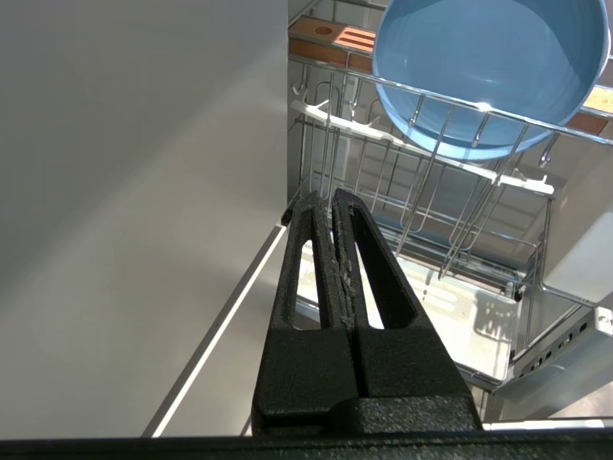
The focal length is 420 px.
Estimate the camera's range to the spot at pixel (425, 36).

421 mm.

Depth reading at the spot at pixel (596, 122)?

396 mm.

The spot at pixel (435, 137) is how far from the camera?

451 mm.

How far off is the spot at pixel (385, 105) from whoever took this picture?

453 mm.

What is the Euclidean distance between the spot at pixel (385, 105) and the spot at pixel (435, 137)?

62 mm.

